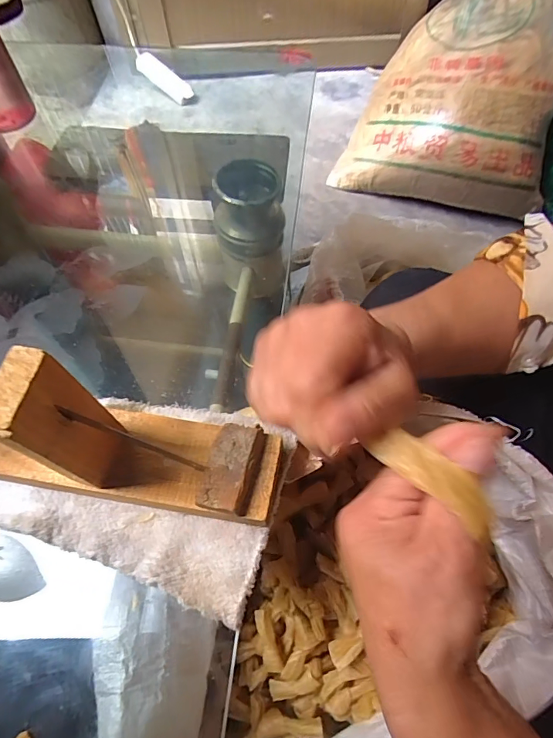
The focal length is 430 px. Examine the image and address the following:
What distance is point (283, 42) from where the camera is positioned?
1.419 meters

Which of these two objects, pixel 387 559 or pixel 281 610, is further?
pixel 281 610

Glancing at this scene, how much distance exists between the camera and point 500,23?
107.6 cm

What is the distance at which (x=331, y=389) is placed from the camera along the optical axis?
18.7cm

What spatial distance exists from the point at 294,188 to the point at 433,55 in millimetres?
444

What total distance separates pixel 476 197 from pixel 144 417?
1050 millimetres

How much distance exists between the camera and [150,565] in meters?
0.261

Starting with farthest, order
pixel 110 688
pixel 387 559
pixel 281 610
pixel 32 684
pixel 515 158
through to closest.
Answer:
pixel 515 158 → pixel 281 610 → pixel 110 688 → pixel 32 684 → pixel 387 559

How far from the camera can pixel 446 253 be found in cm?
76.5

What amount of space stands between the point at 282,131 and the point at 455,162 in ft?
1.856

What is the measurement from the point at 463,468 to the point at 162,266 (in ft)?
2.473

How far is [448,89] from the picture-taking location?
102.0 centimetres

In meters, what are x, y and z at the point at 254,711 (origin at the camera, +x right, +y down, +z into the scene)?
(-0.020, 0.307, 0.362)

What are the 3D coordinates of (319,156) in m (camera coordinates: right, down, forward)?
(0.120, -0.582, 1.257)

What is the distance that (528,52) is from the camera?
1.016m

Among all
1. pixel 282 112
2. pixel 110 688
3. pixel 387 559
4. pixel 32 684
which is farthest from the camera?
pixel 282 112

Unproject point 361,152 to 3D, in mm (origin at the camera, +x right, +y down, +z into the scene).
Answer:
(214, -537, 1137)

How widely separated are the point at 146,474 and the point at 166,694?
6.61 inches

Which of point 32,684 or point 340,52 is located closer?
point 32,684

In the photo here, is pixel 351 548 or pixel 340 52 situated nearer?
pixel 351 548

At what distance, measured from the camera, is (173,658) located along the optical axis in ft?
1.016

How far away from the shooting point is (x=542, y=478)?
1.054 feet

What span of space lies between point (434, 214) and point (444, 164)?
4.90 inches
